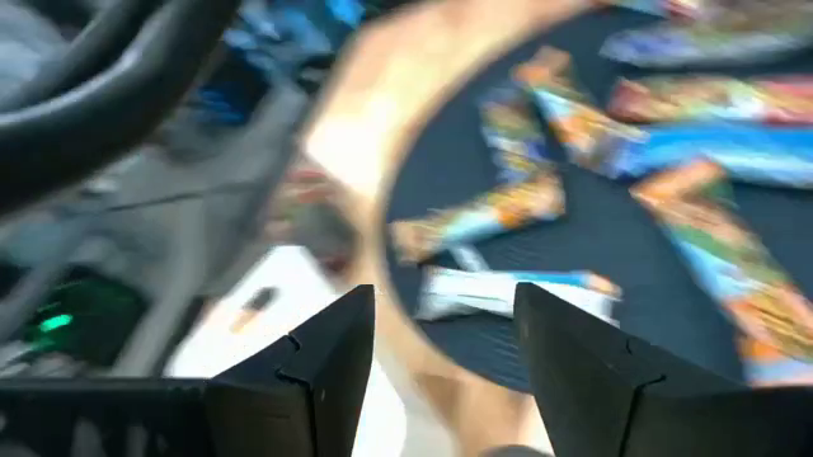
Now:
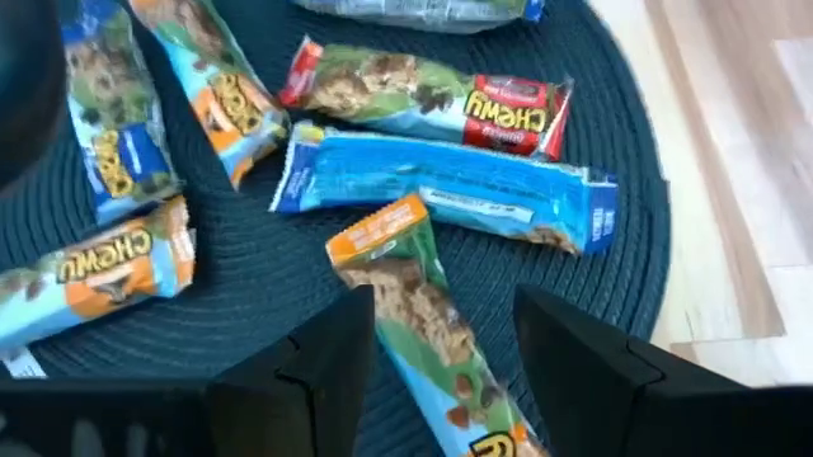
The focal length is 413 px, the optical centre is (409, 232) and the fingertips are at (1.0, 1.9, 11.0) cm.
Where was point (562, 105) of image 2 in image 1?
out of view
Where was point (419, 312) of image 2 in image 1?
[706, 217]
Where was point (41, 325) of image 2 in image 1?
[481, 229]
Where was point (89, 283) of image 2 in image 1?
[508, 208]
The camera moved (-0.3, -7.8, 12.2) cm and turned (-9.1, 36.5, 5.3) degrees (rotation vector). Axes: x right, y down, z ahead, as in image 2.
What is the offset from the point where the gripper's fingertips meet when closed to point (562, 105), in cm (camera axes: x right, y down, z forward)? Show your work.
Same point in image 1: out of view, so can't triangulate
Depth ~ 17.1 cm
Right of the camera = (x - centre x) * depth / focal length = (562 - 409) * 17.1 / 413 = 6.3 cm
Down from the camera = (y - centre y) * depth / focal length = (105 - 232) * 17.1 / 413 = -5.3 cm
From the fingertips = (right, down, depth) - fingertips = (6.3, -5.3, 17.1) - (1.0, 1.9, 11.0) = (5.3, -7.2, 6.1) cm
Between the fingers? no
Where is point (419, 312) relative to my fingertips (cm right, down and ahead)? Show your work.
Same point in image 1: (706, 217)
Lens distortion: small
Corrected for the turn = (706, 217) rotated by (9.1, -36.5, -5.3) degrees = (401, 146)
Parallax in y = 146 - 312 = -166 px
Pixels from centre = 146 - 232 = -86 px
Depth = (focal length * move down - pixels from centre * move ahead) / parallax = (413 * (-7.8) - (-86) * 12.2) / (-166) = (-3221.4 - (-1049.2)) / (-166) = -2172.2 / (-166) = 13.1 cm
Right of the camera = (x - centre x) * depth / focal length = (419 - 409) * 13.1 / 413 = 0.3 cm
Down from the camera = (y - centre y) * depth / focal length = (312 - 232) * 13.1 / 413 = 2.5 cm
From the fingertips = (right, down, depth) - fingertips = (0.3, 2.5, 13.1) - (1.0, 1.9, 11.0) = (-0.7, 0.6, 2.1) cm
Between the fingers? no
